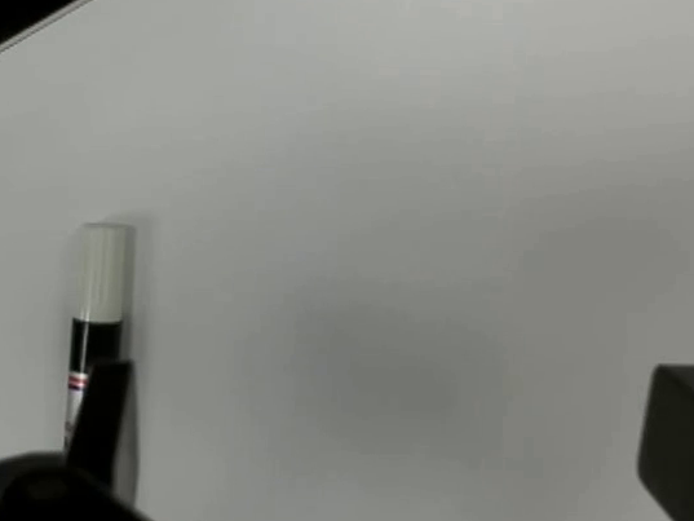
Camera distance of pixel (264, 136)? I'd estimate 27.9cm.
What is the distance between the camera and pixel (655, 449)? It's about 16.4cm away.
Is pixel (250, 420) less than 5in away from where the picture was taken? No
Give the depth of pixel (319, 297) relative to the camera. Somewhere near 28.6cm.
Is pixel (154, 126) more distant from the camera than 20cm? Yes
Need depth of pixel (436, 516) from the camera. Roughly 29.5cm from the viewpoint.
